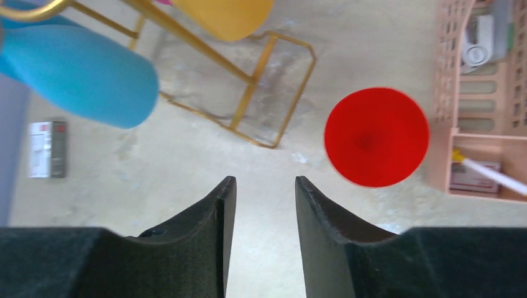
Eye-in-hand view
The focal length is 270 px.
Q1. For the next grasp on the curled gold hook at pixel x=32, y=17, shift left or shift right?
A1. Left.

Q2. Need the left-right offset of the small white box at pixel x=467, y=180 wrt the fingertips. Answer in centimetres.
A2. 24.6 centimetres to the right.

Q3. How far forward, along the gripper's axis, is the small white box at pixel x=467, y=180 from the tips of the jaws in centimetres?
A3. 9.7 centimetres.

